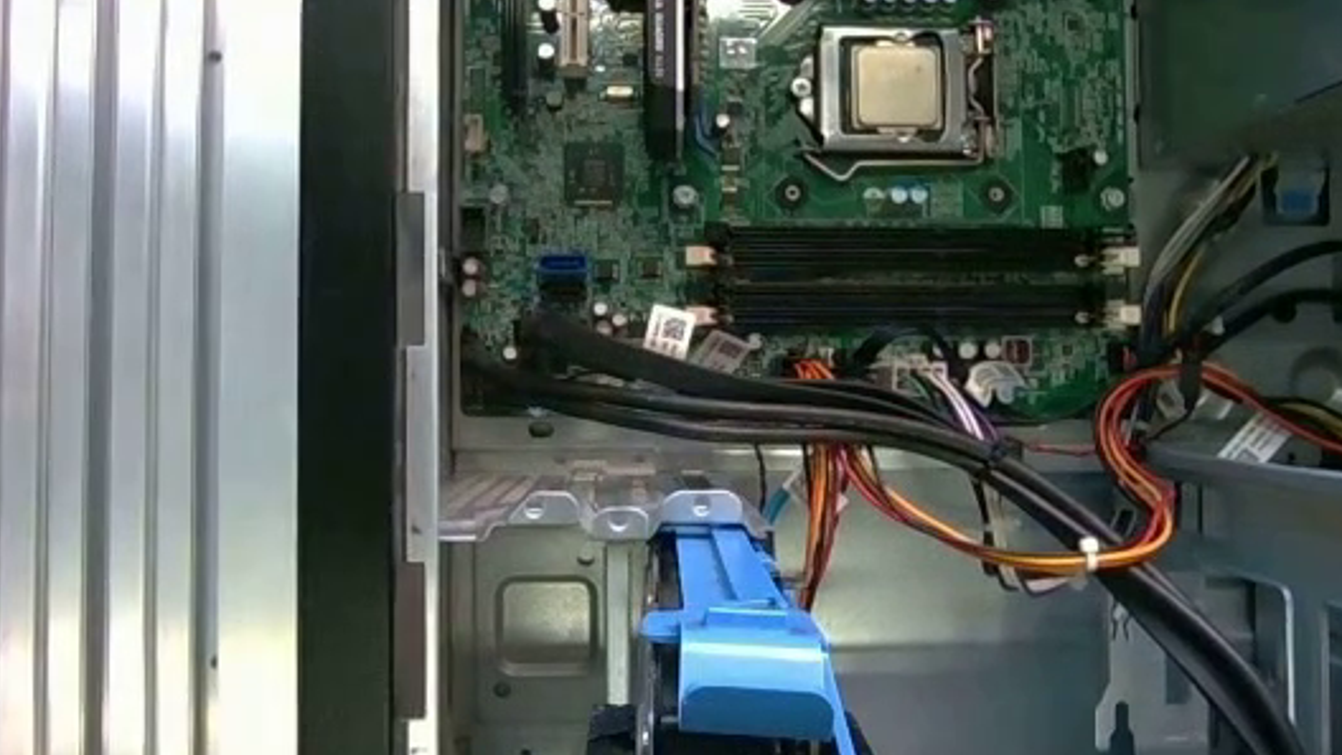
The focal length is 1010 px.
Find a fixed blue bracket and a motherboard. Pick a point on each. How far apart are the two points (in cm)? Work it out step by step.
Fixed blue bracket: at (756, 669), depth ≈ 11.0 cm
Motherboard: at (796, 13), depth ≈ 36.6 cm
Offset in the image plane ≈ 16.2 cm
Depth offset = 36.6 - 11.0 = 25.6 cm
Distance = sqrt(offset in the image plane^2 + depth offset^2) = sqrt(16.2^2 + 25.6^2) = 30.3 cm
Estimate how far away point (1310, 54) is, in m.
0.28
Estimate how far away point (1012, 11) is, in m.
0.37
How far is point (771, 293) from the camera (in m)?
0.36
